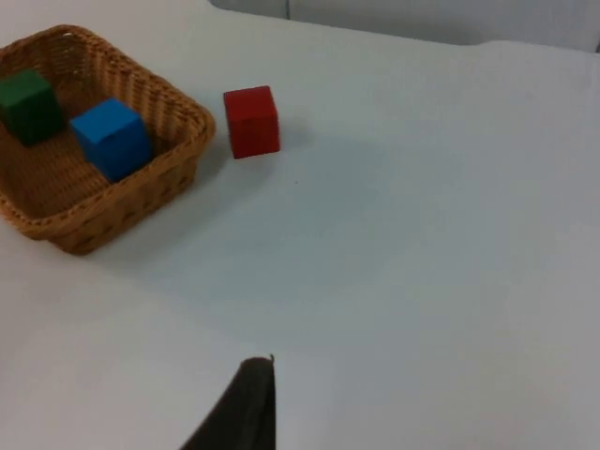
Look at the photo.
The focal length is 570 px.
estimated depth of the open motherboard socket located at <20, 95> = not in frame
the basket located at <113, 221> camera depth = 50 centimeters
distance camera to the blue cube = 52 centimeters
